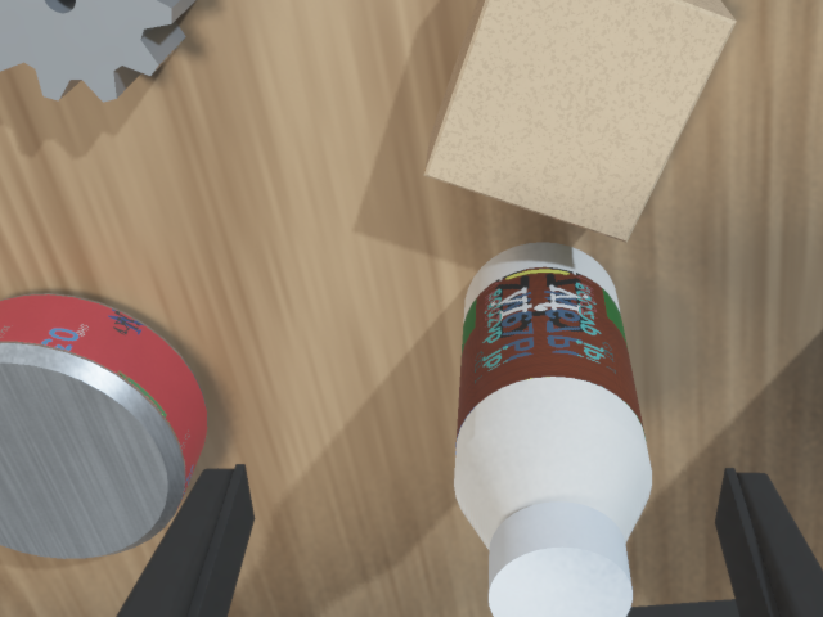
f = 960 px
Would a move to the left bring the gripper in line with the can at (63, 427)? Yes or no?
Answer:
yes
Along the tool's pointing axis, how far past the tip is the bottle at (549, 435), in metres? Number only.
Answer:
0.065
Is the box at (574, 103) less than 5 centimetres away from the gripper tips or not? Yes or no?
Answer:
no
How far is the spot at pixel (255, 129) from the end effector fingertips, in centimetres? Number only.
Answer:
16.5
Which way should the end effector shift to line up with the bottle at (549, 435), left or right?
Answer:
right
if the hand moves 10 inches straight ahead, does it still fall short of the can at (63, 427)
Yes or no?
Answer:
no
